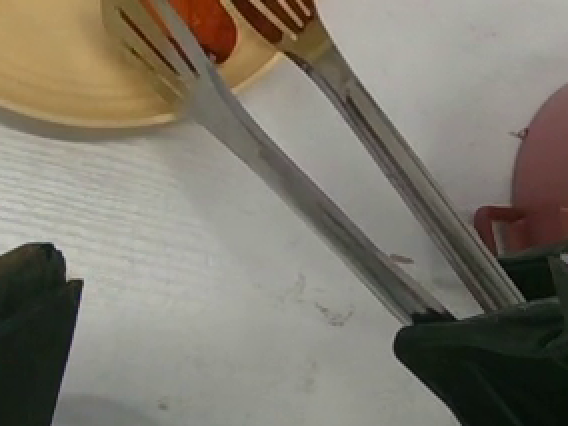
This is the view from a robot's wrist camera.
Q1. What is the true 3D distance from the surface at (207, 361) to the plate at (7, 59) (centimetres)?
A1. 14.5 centimetres

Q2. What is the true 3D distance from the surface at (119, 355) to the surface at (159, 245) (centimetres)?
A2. 4.7 centimetres

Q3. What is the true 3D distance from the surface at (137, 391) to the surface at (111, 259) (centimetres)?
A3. 5.4 centimetres

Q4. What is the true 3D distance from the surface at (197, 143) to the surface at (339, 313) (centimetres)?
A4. 9.7 centimetres

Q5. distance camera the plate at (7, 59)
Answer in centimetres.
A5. 34.3 centimetres

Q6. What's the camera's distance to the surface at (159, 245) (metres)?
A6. 0.363 metres

